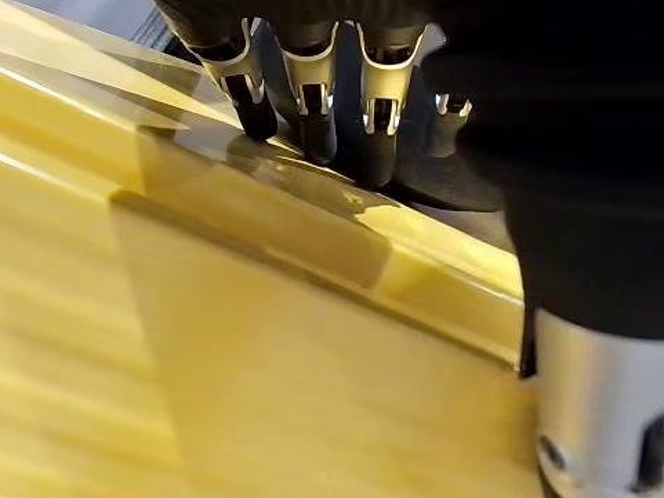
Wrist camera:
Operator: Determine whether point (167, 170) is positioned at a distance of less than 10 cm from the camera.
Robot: yes
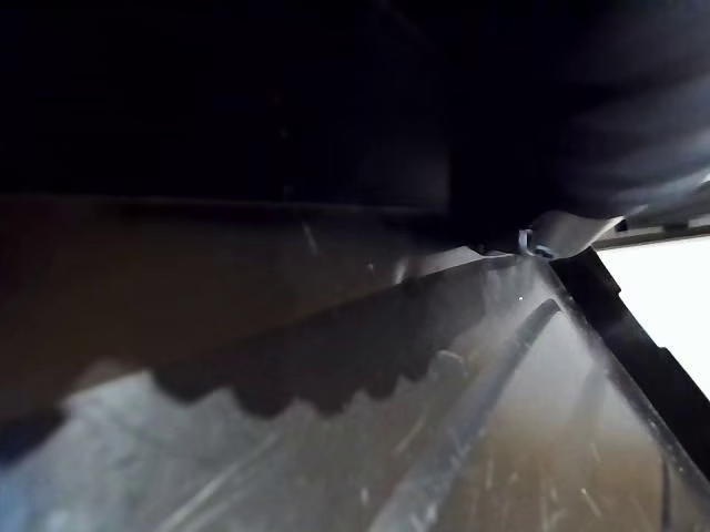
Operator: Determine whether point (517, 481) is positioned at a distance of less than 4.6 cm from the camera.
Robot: no
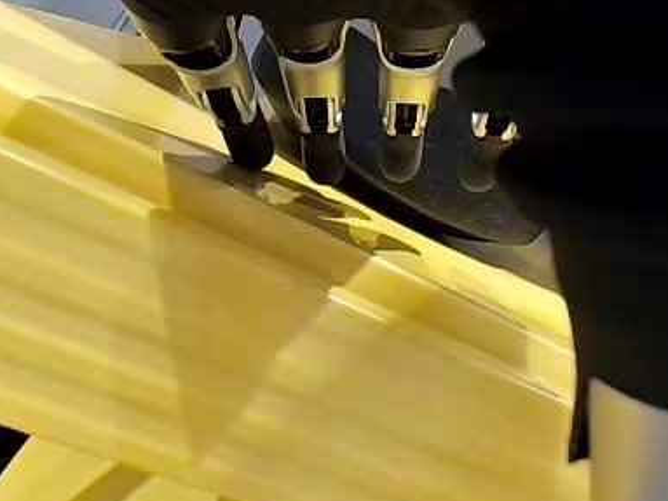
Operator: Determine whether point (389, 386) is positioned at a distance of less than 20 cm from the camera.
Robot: yes
